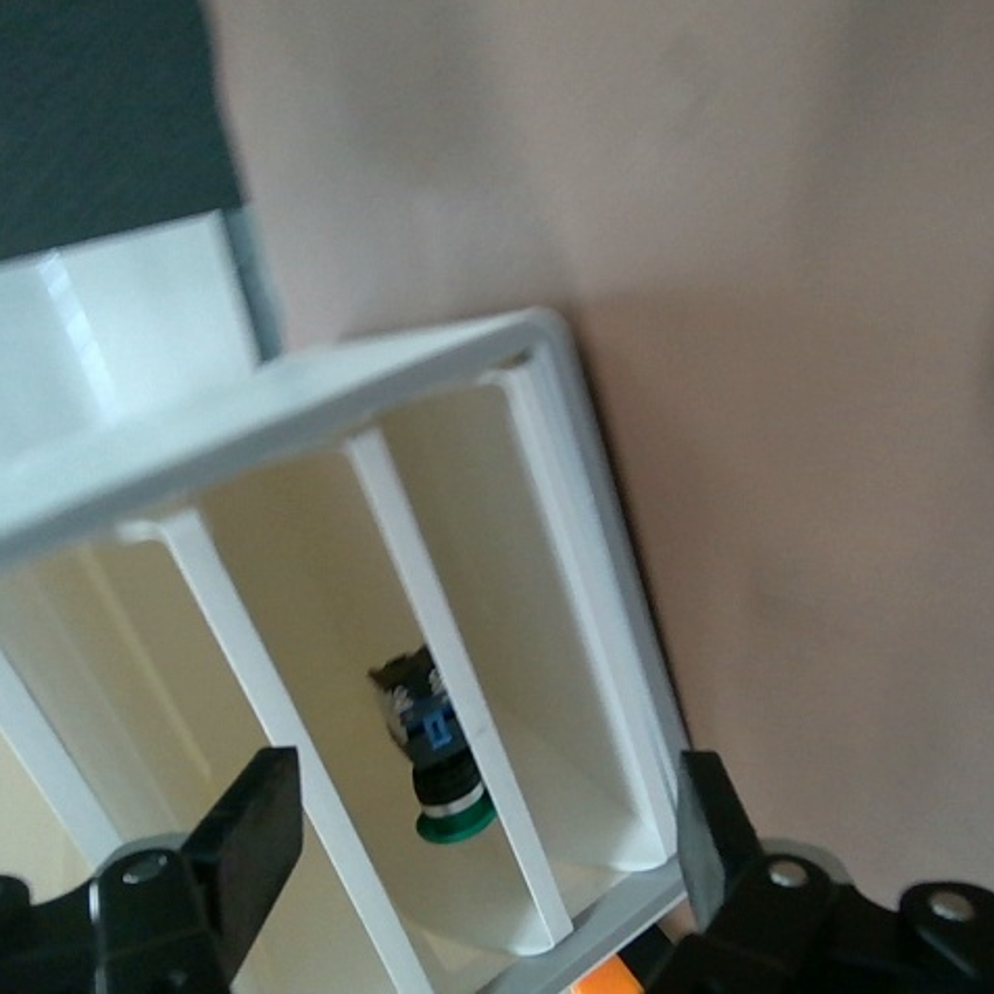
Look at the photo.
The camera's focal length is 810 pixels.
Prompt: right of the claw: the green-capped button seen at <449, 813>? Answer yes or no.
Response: no

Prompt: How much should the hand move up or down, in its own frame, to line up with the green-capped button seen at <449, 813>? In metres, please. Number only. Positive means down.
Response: 0.087

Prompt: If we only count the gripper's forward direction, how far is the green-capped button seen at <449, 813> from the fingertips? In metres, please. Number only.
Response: 0.175

